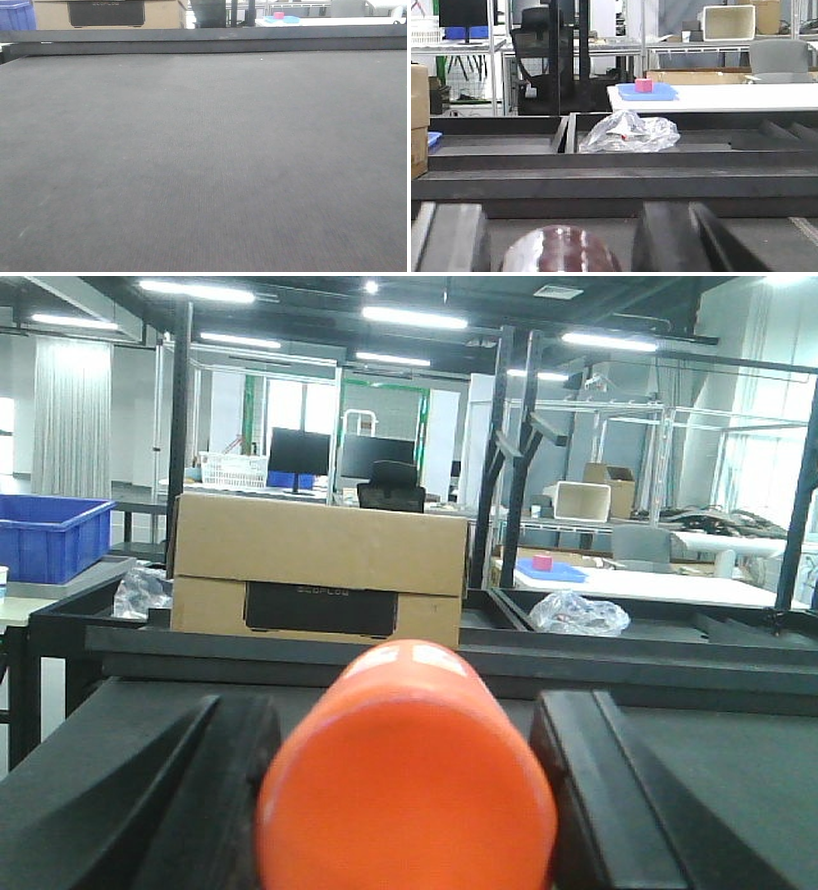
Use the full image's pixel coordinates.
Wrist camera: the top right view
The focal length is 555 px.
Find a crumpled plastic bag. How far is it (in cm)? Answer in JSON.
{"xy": [629, 133], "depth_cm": 158.5}
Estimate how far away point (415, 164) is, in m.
1.161
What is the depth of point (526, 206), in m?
0.990
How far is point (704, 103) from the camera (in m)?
2.034
